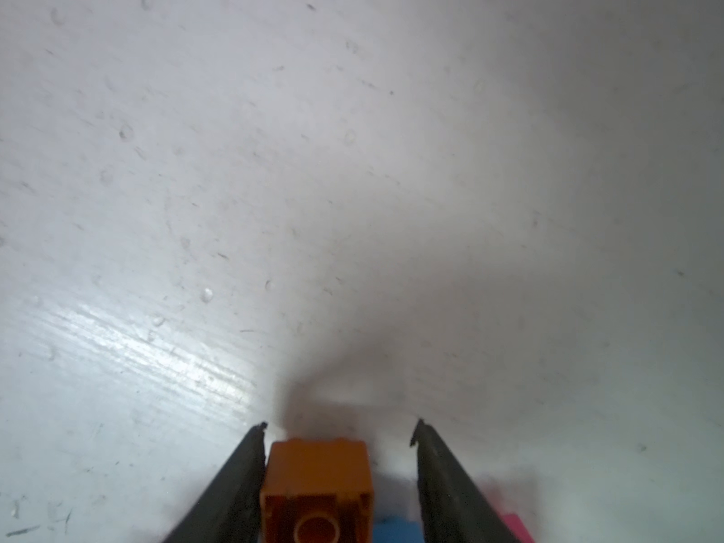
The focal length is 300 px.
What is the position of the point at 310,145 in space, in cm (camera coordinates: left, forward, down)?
(1.5, 8.9, -3.5)

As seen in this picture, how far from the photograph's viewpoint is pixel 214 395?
0.099 metres

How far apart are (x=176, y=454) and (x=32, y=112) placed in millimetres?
106

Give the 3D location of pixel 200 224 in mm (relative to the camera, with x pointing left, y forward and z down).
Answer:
(49, 88, -13)

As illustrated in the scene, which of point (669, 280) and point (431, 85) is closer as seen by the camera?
point (431, 85)

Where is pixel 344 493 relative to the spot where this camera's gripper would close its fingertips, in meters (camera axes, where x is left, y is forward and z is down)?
(-0.001, -0.012, 0.007)

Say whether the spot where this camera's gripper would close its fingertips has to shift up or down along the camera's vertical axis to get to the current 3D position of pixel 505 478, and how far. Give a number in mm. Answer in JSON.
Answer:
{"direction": "down", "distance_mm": 24}

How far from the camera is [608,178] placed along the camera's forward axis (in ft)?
0.340

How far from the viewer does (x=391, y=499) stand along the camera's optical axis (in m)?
0.116

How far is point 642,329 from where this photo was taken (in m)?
0.115

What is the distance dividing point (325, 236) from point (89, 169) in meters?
0.069

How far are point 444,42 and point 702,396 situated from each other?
0.152 m

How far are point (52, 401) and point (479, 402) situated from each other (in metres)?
0.143

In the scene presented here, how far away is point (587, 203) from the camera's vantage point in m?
0.104

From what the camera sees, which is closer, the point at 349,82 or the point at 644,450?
the point at 349,82

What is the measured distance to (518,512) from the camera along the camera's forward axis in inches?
4.87

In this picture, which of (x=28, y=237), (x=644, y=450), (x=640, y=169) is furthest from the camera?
(x=644, y=450)

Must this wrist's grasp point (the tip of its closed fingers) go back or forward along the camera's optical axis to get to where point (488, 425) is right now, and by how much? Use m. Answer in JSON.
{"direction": "forward", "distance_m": 0.020}

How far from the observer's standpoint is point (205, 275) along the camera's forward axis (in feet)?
0.298

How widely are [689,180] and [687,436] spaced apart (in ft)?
0.297

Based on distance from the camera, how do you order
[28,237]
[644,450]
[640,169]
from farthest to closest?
[644,450] > [640,169] > [28,237]

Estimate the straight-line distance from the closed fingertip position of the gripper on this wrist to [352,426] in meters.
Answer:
0.013

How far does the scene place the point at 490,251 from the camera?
0.103 m

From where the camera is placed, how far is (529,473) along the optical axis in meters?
0.121

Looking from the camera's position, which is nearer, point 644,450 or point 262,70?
point 262,70

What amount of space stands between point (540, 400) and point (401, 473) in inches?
2.23

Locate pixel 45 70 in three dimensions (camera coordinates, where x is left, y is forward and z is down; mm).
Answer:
(86, 76, -51)
